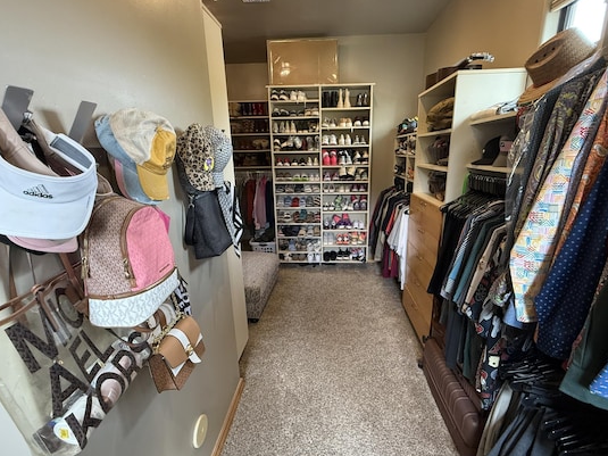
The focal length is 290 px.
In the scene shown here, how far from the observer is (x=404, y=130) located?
3062 millimetres

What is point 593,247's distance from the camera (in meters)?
0.68

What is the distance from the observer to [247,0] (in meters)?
2.61

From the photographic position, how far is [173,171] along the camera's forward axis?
112cm

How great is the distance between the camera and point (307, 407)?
5.67ft

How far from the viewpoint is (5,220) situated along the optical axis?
1.54 feet

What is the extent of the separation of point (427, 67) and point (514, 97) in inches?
81.4

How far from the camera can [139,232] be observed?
0.66 metres

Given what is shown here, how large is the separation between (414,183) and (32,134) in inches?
93.4

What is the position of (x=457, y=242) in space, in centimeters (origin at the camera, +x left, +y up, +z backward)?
(-84, -8, -150)

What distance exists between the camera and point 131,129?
2.52 feet

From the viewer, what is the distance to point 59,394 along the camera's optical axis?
60cm

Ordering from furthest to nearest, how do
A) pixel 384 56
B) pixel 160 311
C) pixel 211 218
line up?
1. pixel 384 56
2. pixel 211 218
3. pixel 160 311

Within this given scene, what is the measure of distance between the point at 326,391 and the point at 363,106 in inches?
119

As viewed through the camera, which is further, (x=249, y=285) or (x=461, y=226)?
(x=249, y=285)

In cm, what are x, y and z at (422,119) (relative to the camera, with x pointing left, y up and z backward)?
(-95, 86, -224)

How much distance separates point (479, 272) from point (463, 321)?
0.36 metres

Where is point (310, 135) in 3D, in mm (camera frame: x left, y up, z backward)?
(-100, 1152, -3585)

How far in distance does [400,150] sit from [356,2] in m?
1.48

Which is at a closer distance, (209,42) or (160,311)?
(160,311)

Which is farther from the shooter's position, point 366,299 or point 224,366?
point 366,299

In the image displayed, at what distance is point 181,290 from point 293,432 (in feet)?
3.80

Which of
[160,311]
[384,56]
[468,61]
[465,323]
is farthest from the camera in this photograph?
[384,56]
